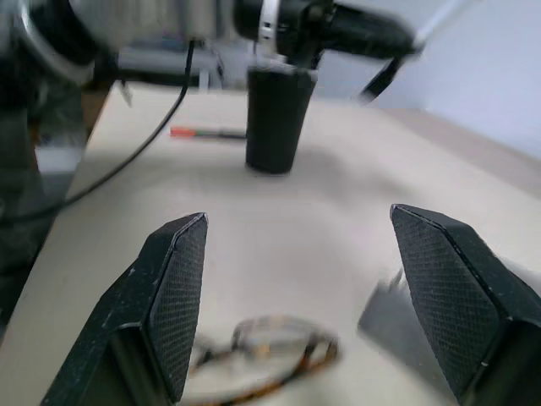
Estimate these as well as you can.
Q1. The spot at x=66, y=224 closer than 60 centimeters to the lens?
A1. yep

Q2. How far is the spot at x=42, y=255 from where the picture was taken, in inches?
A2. 9.7 inches

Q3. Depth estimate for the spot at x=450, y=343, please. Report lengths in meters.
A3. 0.071 meters

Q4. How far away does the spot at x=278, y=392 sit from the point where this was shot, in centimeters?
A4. 17.8 centimeters

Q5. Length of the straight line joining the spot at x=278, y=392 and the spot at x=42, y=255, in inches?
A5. 7.8 inches

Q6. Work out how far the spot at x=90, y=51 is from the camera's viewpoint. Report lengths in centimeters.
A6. 28.7 centimeters

